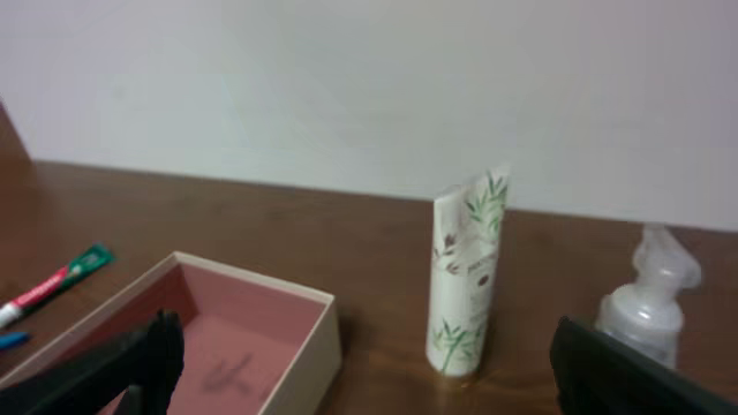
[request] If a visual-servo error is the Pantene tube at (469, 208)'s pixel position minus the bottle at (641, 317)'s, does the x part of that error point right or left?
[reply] left
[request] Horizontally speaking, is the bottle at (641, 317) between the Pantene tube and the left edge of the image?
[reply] no
